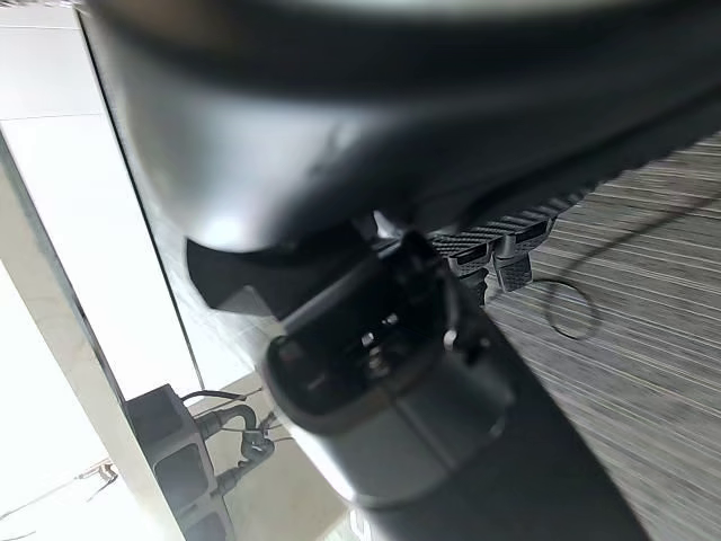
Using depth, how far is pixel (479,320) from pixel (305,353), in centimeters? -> 3.3cm
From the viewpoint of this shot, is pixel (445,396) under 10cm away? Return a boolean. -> true
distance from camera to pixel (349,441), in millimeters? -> 62mm
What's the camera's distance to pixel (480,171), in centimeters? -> 6.7cm
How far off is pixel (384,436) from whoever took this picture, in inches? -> 2.4in
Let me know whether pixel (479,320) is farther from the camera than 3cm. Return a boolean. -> true
